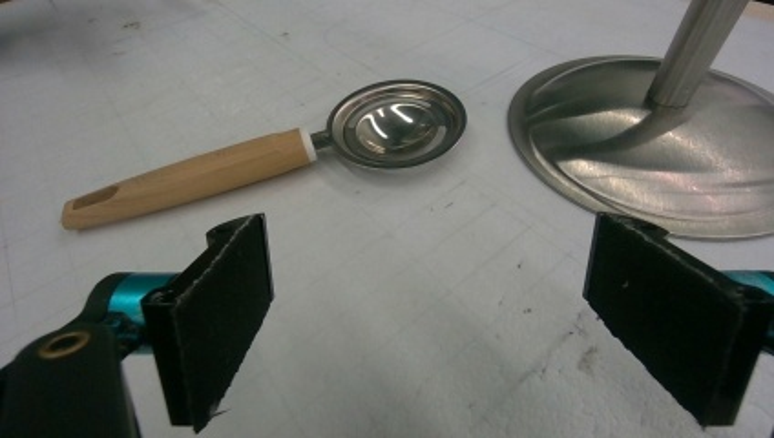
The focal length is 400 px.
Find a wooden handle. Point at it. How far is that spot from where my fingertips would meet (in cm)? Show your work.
Where the fingertips would meet: pixel (417, 241), depth ≈ 11.2 cm
Wooden handle: pixel (223, 168), depth ≈ 19.1 cm
Forward = object depth - fingertip depth = 19.1 - 11.2 = 7.9 cm
Right of the fingertips ≈ -8.7 cm
Down from the fingertips ≈ -3.1 cm
Distance = sqrt(forward^2 + right^2 + down^2) = sqrt(7.9^2 + (-8.7)^2 + (-3.1)^2) = 12.2 cm
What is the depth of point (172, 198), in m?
0.190
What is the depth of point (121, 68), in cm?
30.5
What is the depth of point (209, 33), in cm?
33.5
